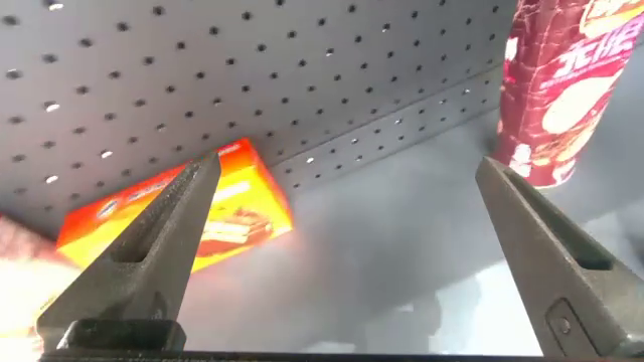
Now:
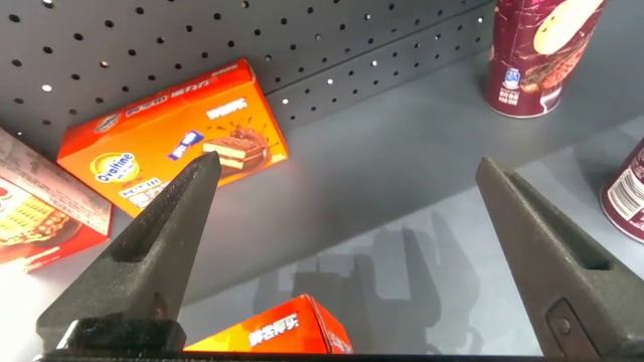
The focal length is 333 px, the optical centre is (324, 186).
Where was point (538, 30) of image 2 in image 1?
[547, 112]
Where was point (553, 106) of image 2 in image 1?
[568, 176]
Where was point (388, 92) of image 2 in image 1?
[395, 155]
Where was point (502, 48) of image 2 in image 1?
[511, 125]
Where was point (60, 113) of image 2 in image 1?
[63, 198]
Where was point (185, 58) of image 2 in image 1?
[186, 141]
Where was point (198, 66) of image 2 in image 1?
[199, 148]
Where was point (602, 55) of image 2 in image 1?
[615, 118]
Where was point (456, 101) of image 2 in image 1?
[464, 167]
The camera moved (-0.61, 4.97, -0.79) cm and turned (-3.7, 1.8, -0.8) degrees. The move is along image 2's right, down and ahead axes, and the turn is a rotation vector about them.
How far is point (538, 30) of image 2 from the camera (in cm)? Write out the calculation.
In image 1: (547, 112)
Lens distortion: small
With the camera's turn undone = (547, 112) rotated by (3.7, -1.8, 0.8) degrees = (537, 94)
Disparity in y = 94 - 30 = 64 px
Pixels from centre = 94 - 186 = -92 px
Depth = (focal length × move down - pixels from centre × move ahead) / disparity = (333 × 4.97 - (-92) × (-0.79)) / 64 = (1655.01 - 72.68) / 64 = 1582.33 / 64 = 24.7 cm
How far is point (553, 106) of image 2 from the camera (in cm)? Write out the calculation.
In image 1: (568, 176)
Lens distortion: small
With the camera's turn undone = (568, 176) rotated by (3.7, -1.8, 0.8) degrees = (553, 158)
Disparity in y = 158 - 106 = 52 px
Pixels from centre = 158 - 186 = -28 px
Depth = (focal length × move down - pixels from centre × move ahead) / disparity = (333 × 4.97 - (-28) × (-0.79)) / 52 = (1655.01 - 22.12) / 52 = 1632.89 / 52 = 31.4 cm
